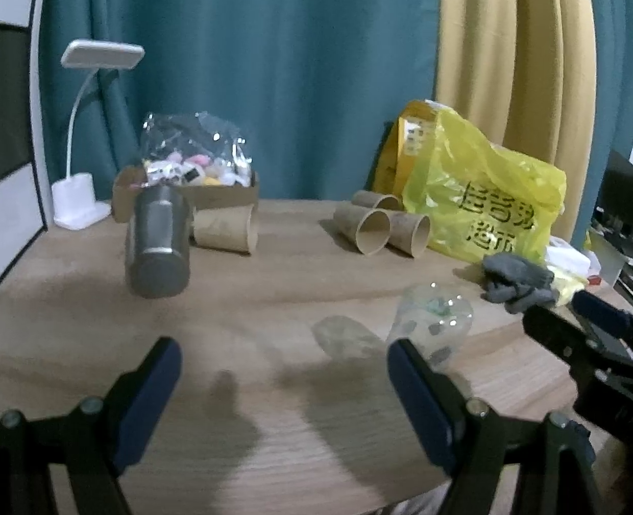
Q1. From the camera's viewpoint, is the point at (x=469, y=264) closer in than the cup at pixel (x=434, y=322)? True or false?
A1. false

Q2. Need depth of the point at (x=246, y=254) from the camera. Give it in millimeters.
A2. 447 millimeters

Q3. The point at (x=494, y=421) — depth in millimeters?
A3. 66 millimeters

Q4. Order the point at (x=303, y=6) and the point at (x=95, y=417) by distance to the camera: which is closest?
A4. the point at (x=95, y=417)

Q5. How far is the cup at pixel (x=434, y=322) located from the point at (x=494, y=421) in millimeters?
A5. 155 millimeters

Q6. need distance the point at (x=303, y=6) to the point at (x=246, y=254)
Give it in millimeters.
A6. 495 millimeters

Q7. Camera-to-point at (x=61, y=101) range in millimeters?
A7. 387 millimeters

